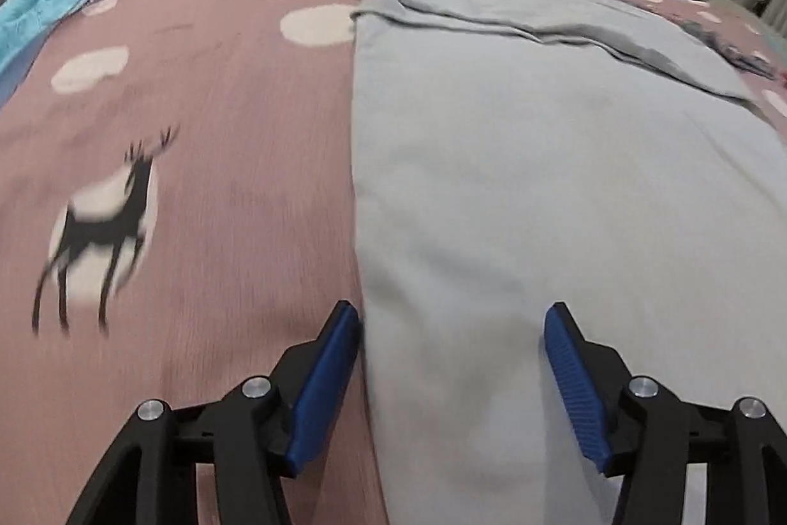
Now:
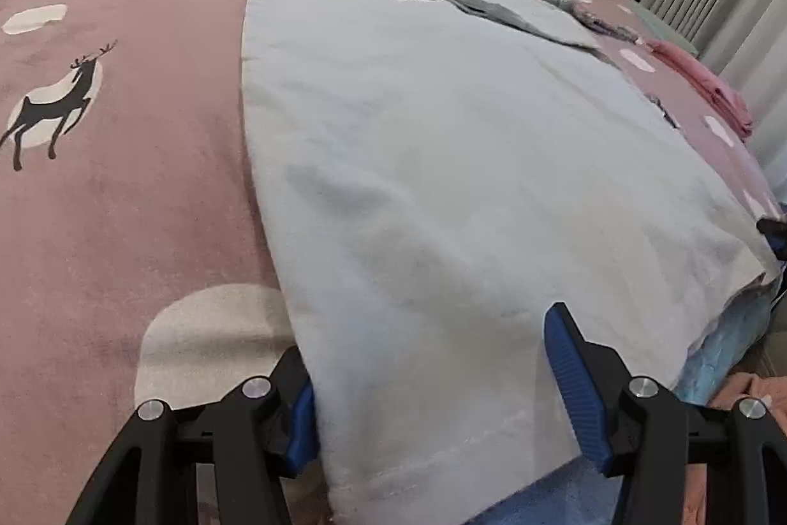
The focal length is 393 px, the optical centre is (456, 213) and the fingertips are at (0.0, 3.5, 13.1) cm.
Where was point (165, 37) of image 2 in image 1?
[246, 124]
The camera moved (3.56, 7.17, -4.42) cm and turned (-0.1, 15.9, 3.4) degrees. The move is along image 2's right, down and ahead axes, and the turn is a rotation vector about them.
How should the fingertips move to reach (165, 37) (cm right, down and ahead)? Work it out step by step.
Same point in image 1: (246, 124)
Lens distortion: too large to triangulate
Depth: about 16.8 cm
Right of the camera: about -17.3 cm
Down from the camera: about -10.4 cm
Offset = (right, down, depth) - fingertips = (-17.3, -10.4, 16.8) - (0.0, 3.5, 13.1) = (-17.3, -13.9, 3.7) cm
Between the fingers? no
